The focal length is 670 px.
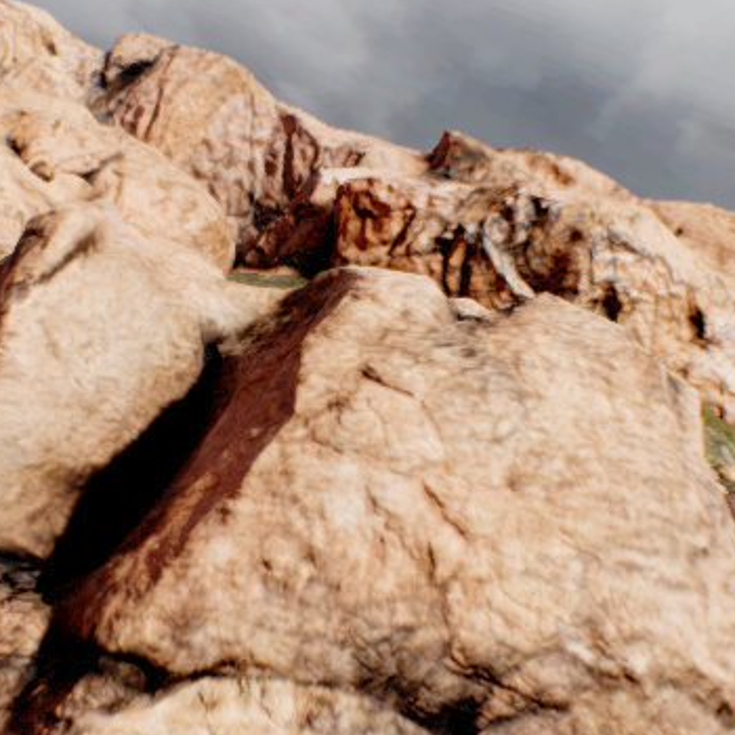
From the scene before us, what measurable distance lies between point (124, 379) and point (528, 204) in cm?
5815

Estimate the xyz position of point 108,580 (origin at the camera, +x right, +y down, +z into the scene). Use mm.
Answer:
(-1271, 1037, 3211)

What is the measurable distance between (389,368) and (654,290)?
59699 mm

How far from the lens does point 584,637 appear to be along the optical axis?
283cm

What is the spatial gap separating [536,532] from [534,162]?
8306 cm

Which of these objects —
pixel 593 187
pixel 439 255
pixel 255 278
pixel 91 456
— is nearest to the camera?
pixel 91 456

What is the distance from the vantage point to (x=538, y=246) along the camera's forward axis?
5853 centimetres

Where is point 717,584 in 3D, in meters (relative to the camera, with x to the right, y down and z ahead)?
(1.51, 0.94, 3.05)

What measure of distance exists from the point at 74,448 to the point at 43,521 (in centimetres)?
56

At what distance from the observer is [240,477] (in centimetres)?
327

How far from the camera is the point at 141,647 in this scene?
278 cm

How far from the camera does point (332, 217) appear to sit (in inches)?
2772

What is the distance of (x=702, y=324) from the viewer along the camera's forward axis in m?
61.4

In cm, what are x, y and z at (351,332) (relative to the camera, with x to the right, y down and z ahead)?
(-10, -20, 383)

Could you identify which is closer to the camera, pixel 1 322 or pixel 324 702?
pixel 324 702

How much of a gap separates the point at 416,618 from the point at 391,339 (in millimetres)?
1549

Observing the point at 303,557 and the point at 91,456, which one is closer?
the point at 303,557

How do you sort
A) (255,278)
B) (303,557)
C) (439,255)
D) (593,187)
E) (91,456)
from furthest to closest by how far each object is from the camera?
1. (593,187)
2. (255,278)
3. (439,255)
4. (91,456)
5. (303,557)

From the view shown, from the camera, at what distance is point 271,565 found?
2900 millimetres

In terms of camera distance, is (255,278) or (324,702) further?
(255,278)

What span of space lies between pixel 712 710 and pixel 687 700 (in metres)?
0.11

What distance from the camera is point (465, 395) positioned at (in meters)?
3.42

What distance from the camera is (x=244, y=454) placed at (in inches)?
139
